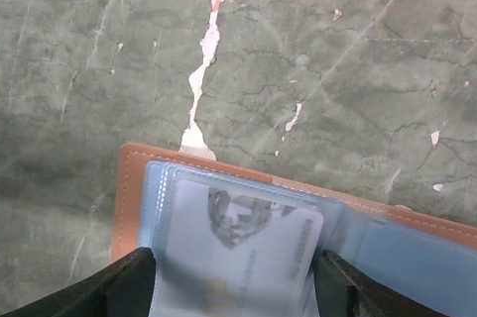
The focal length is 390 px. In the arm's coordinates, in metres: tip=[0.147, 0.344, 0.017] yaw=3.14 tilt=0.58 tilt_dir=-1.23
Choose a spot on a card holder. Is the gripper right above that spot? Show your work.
Card holder: pixel (126, 205)
Going straight down, the gripper lands at: (241, 254)
Error right in the image ~ -0.051 m
Error up in the image ~ 0.014 m
Image right, in the arm's axes = (cos(yaw), sin(yaw)) = (cos(3.14), sin(3.14)) = (-1.000, 0.002)
Image up, in the arm's axes = (-sin(yaw), cos(yaw)) = (-0.002, -1.000)
Move = error right * image right + error up * image up = -0.051 * (-1.000, 0.002) + 0.014 * (-0.002, -1.000) = (0.051, -0.014) m
Target = tip + move = (0.147, 0.344) + (0.051, -0.014) = (0.198, 0.330) m
Length of the move = sqrt(0.051**2 + (-0.014)**2) = 0.053 m
Lined up (within 0.02 m)? 0.053 >= 0.02, so no
